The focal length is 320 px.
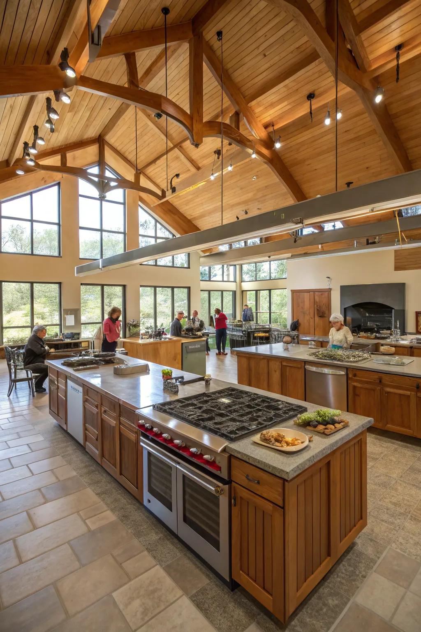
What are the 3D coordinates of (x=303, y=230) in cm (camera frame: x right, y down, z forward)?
(318, -294, 1090)

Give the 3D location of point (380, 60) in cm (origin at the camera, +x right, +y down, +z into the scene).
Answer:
(254, -383, 477)

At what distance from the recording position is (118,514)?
101 inches

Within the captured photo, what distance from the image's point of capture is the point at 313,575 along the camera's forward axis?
1.77 meters

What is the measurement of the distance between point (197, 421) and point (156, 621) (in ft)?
3.38

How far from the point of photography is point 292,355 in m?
4.92

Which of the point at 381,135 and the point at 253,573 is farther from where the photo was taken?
the point at 381,135

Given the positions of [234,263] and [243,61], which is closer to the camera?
[243,61]

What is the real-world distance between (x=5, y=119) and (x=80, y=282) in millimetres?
5385

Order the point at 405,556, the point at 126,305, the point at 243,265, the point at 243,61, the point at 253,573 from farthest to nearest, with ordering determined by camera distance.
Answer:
1. the point at 243,265
2. the point at 126,305
3. the point at 243,61
4. the point at 405,556
5. the point at 253,573

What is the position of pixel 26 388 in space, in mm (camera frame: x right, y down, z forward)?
(-3828, 1498, 6602)

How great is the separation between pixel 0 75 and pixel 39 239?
270 inches

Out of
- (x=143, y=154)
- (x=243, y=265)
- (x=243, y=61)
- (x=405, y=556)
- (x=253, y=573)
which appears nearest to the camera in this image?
(x=253, y=573)

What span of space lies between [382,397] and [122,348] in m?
5.78

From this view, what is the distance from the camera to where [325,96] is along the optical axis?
18.7 ft

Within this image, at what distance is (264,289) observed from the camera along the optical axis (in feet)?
47.3

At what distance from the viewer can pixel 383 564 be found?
6.68 ft

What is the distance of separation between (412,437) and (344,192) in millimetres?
3107

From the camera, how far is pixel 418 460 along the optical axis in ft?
11.1

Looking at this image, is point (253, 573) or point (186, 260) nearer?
point (253, 573)

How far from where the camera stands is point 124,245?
36.2 ft

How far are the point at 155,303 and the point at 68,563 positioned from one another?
33.5 ft

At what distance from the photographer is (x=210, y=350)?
39.9ft
